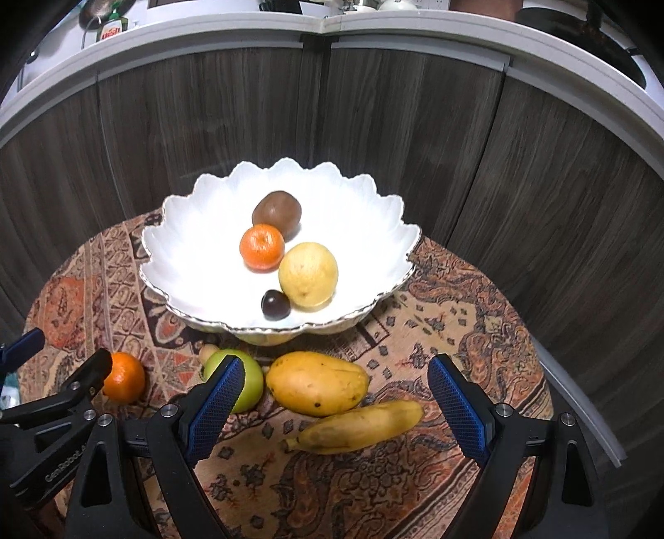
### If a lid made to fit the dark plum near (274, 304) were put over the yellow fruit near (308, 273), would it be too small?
Yes

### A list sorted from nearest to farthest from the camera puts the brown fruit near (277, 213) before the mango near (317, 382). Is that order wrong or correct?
Wrong

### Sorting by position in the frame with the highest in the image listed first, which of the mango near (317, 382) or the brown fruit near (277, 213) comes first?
The brown fruit

